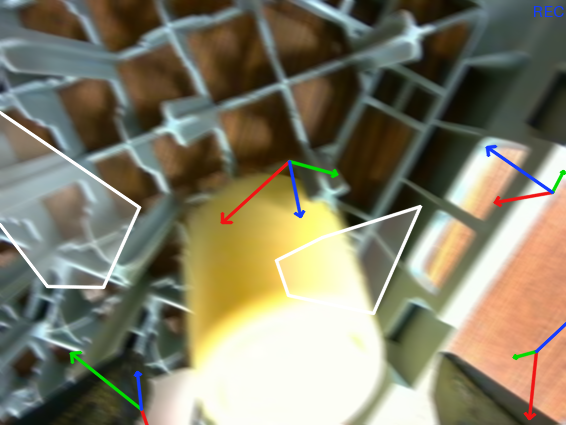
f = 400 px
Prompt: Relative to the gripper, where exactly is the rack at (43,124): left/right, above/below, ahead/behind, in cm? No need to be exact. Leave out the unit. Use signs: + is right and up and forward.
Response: -12, 3, 12

